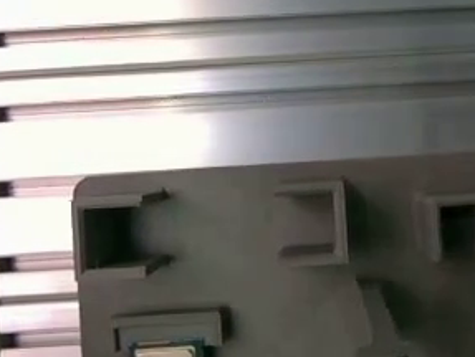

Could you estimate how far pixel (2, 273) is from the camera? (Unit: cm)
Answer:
around 37 cm
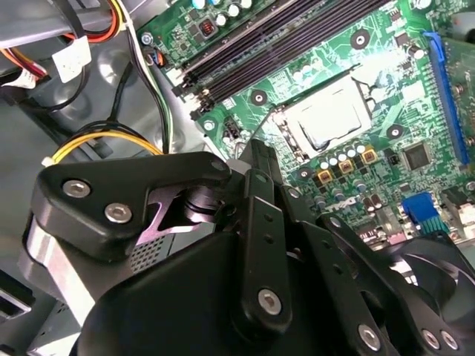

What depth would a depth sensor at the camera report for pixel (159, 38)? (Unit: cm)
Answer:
around 20 cm
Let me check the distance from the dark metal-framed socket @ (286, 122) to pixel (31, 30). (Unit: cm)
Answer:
around 16 cm
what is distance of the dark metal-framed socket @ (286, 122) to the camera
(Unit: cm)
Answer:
around 22 cm
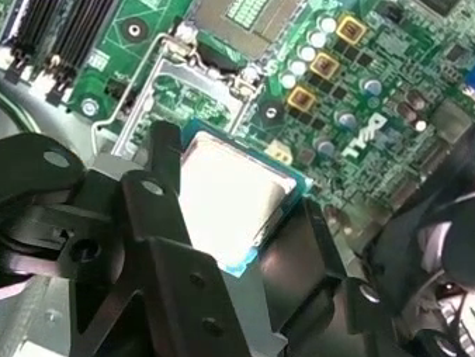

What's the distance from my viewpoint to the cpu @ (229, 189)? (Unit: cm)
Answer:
around 15 cm
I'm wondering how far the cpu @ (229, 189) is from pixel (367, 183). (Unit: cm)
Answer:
around 16 cm
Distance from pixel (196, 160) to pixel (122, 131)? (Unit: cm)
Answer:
around 13 cm
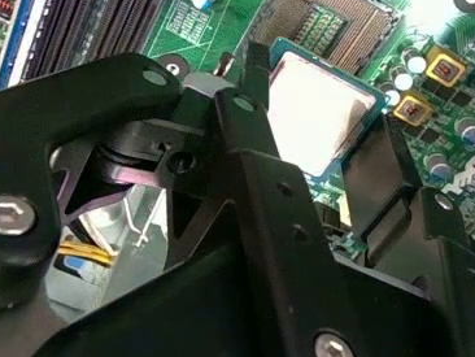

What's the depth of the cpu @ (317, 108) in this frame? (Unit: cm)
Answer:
around 15 cm
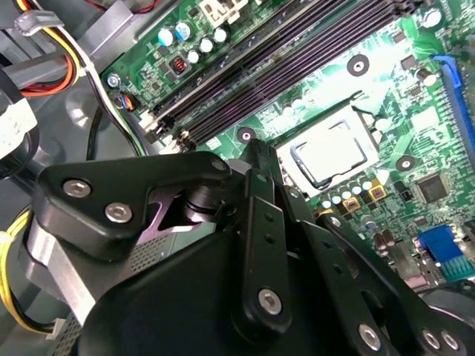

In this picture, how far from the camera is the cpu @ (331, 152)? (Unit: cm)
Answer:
around 19 cm
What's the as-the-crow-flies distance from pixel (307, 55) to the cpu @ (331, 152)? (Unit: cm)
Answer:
around 6 cm
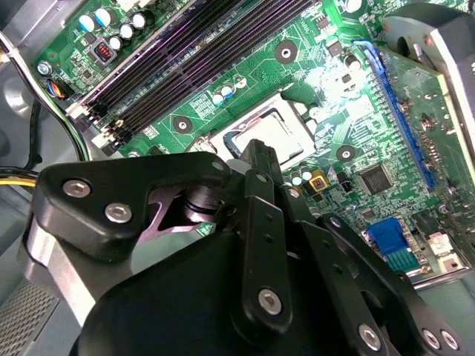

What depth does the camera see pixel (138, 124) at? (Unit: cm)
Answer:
around 18 cm
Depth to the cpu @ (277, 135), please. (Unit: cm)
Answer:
around 18 cm
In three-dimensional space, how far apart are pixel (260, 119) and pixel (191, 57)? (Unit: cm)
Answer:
around 5 cm
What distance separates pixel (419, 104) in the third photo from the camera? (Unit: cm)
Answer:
around 27 cm
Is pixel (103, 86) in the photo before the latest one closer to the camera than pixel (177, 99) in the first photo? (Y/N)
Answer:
Y
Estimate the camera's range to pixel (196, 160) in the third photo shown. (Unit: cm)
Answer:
around 15 cm
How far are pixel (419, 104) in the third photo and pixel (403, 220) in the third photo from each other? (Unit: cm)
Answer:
around 6 cm
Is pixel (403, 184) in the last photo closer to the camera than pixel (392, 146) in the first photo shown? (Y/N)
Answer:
Y
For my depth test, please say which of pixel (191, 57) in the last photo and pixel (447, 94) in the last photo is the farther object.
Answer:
pixel (191, 57) in the last photo
